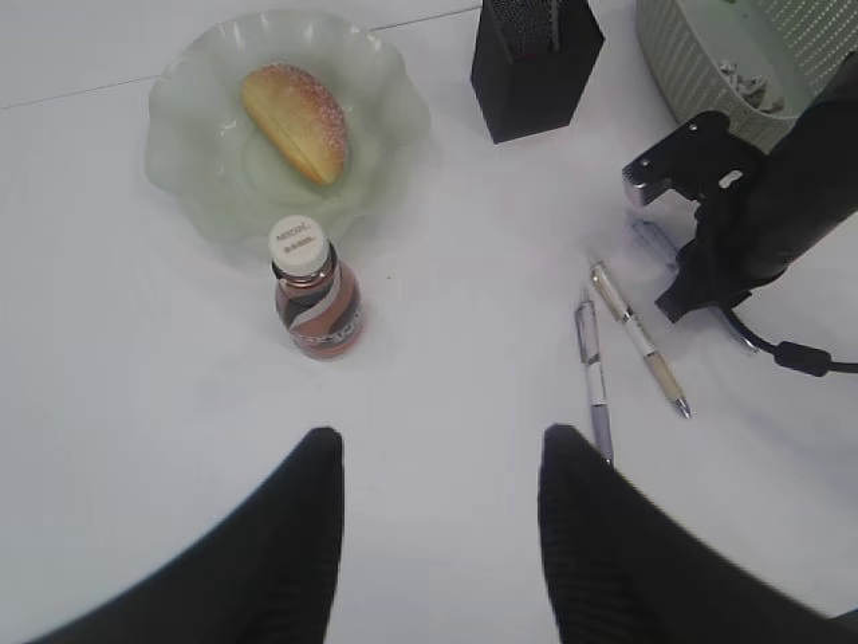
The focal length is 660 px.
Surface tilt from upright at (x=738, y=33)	89 degrees
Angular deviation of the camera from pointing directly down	17 degrees
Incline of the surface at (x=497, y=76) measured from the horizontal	88 degrees
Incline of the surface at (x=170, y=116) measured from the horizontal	44 degrees
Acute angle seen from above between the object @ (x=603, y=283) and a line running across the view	63 degrees
